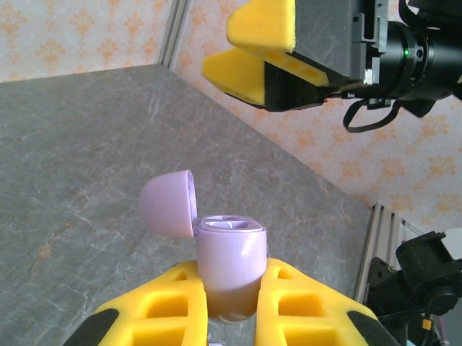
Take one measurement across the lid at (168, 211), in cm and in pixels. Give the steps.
True size ≈ 1.8 cm
Edges: (168, 174), (168, 236)
Size in the image = 236 - 174 = 62 px
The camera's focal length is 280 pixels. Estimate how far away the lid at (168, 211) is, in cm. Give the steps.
Depth = focal length * true size / size in the image = 280 * 1.8 / 62 = 8.1 cm
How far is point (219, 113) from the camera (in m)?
0.74
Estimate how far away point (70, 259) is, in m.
0.33
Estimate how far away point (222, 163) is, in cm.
58.7
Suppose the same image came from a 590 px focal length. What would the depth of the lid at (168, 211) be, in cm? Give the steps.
Depth = focal length * true size / size in the image = 590 * 1.8 / 62 = 17.1 cm
